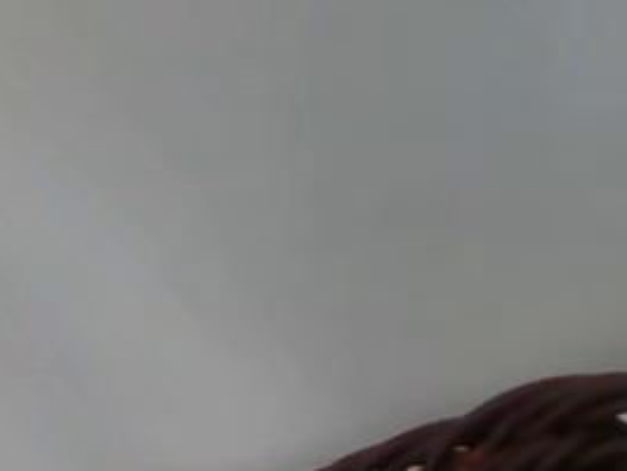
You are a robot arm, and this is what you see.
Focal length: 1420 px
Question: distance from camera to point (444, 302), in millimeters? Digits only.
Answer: 534

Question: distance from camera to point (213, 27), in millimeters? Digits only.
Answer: 467

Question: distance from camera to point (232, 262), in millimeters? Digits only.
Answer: 538

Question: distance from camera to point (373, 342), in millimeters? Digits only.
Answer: 555

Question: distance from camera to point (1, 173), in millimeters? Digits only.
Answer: 527

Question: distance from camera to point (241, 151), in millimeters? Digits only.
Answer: 499

